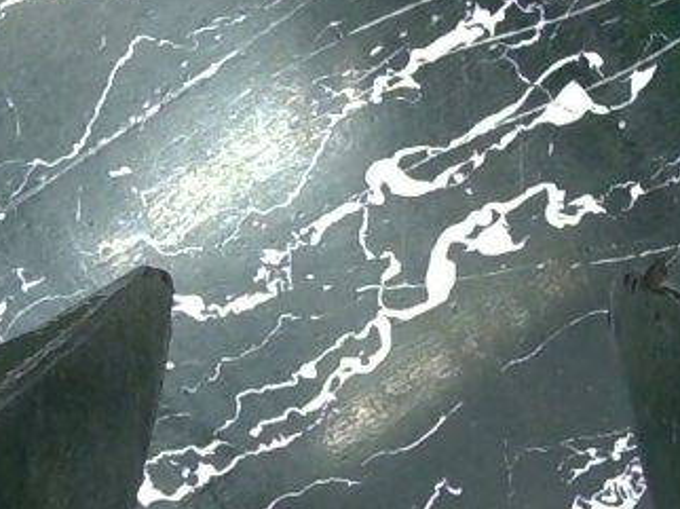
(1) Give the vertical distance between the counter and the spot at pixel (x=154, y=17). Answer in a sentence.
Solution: Relative to the counter, the height of the spot at pixel (x=154, y=17) is 0 cm.
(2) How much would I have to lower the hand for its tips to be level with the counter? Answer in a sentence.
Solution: To bring its tips level with the counter, the hand must descend 18 cm.
